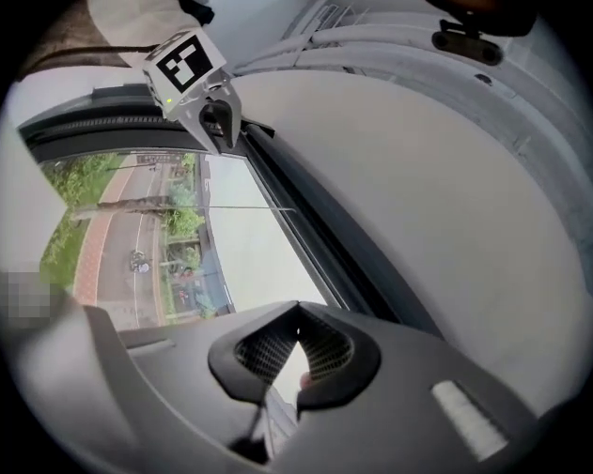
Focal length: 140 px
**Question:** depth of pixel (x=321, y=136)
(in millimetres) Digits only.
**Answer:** 327

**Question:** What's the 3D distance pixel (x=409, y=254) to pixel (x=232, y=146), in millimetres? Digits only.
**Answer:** 371

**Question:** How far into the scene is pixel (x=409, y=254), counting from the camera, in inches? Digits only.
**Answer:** 8.5

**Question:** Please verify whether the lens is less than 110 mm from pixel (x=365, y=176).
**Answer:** no

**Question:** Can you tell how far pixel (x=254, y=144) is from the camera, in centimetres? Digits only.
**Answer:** 35.9

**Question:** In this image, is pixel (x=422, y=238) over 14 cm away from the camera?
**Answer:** yes

